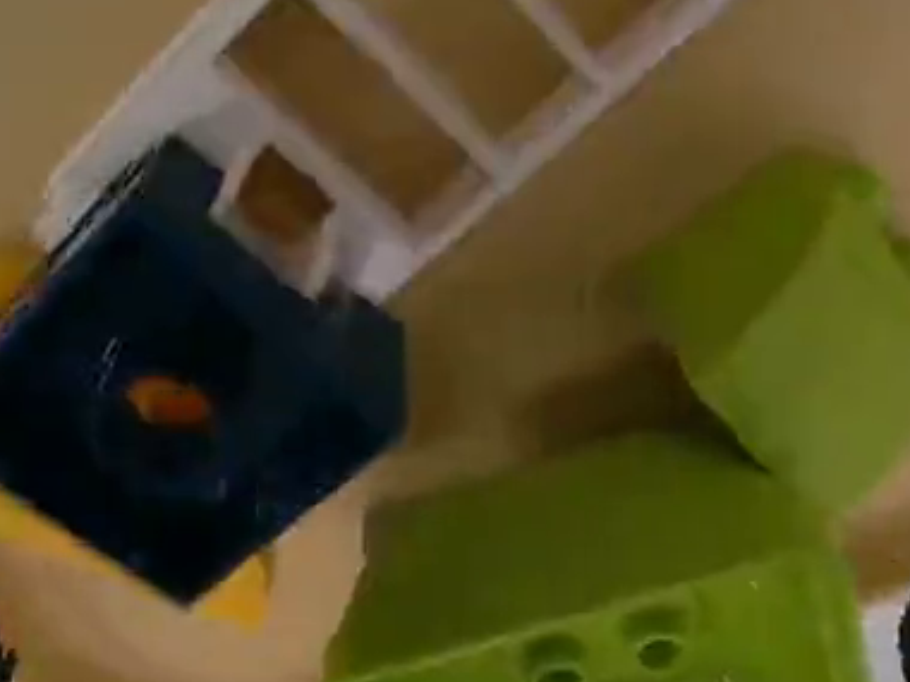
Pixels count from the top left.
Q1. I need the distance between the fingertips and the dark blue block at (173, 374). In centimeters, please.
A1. Approximately 3.8 centimeters

